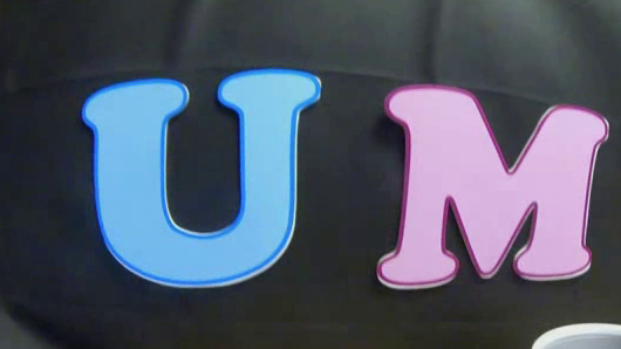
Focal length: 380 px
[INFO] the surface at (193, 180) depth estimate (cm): 50.2
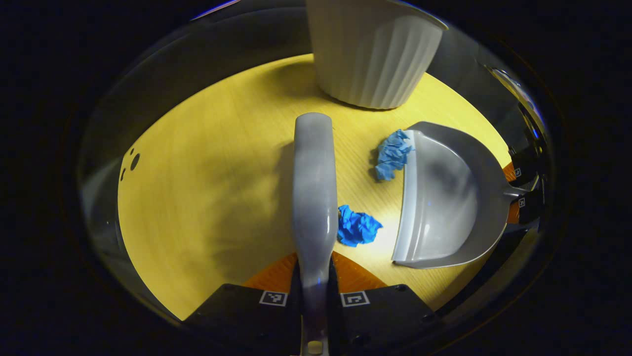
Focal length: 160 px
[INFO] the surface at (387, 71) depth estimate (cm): 14.4
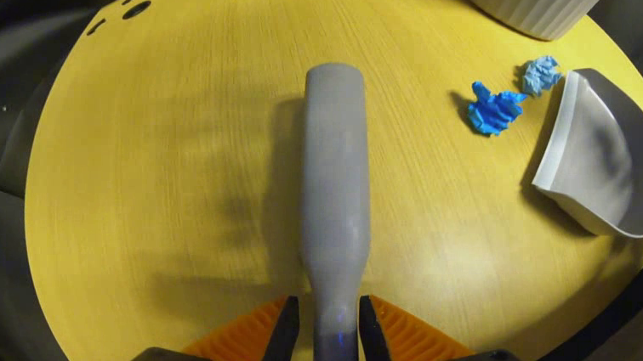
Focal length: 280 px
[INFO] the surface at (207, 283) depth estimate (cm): 18.0
